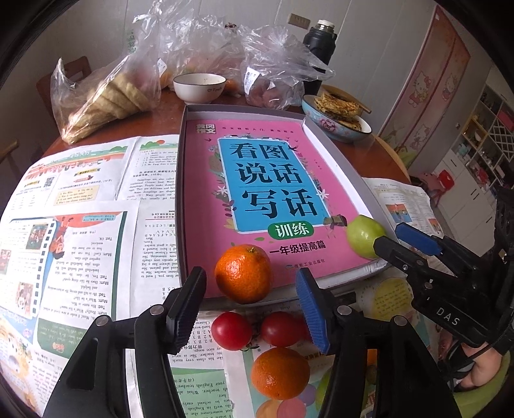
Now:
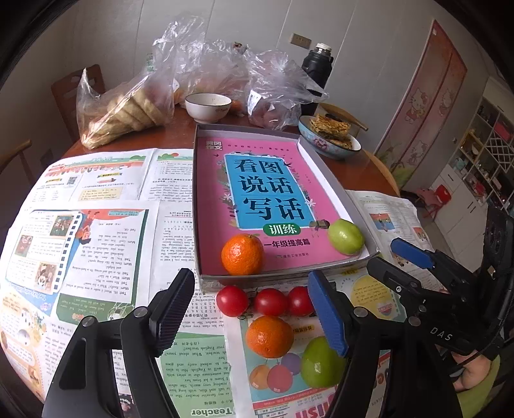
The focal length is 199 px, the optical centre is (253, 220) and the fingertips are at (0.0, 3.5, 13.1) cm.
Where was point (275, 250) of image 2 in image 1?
[284, 258]
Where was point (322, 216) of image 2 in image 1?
[337, 210]
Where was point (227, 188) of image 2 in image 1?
[222, 179]
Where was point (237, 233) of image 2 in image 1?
[235, 238]
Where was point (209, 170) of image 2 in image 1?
[200, 158]
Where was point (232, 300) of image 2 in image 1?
[231, 330]
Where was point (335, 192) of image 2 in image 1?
[350, 182]
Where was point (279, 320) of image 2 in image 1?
[291, 352]
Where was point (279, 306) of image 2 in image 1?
[291, 335]
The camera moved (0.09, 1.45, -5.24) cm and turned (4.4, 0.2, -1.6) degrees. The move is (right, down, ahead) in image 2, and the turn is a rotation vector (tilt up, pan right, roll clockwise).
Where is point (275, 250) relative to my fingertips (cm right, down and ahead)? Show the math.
In image 1: (284, 258)
Lens distortion: small
With the camera's turn undone = (284, 258) rotated by (-4.4, -0.2, 1.6) degrees = (283, 275)
Disparity in y = 275 - 250 = 25 px
Pixels from centre = 275 - 220 = 55 px
Depth = (focal length · move down - pixels from centre · move ahead) / disparity = (199 · 1.45 - 55 · (-5.24)) / 25 = (288.55 - (-288.2)) / 25 = 576.75 / 25 = 23.1 cm
Right of the camera ≈ 2.7 cm
Down from the camera ≈ 3.6 cm
From the fingertips = (right, down, depth) - fingertips = (2.7, 3.6, 23.1) - (0.0, 3.5, 13.1) = (2.7, 0.1, 10.0) cm
Between the fingers? no
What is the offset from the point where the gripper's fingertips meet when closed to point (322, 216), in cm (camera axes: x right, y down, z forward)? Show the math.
In image 1: (337, 210)
Lens distortion: too large to triangulate
Estimated depth ≈ 28.6 cm
Right of the camera ≈ 10.4 cm
Down from the camera ≈ -0.5 cm
From the fingertips = (right, down, depth) - fingertips = (10.4, -0.5, 28.6) - (0.0, 3.5, 13.1) = (10.4, -4.0, 15.5) cm
Between the fingers? no
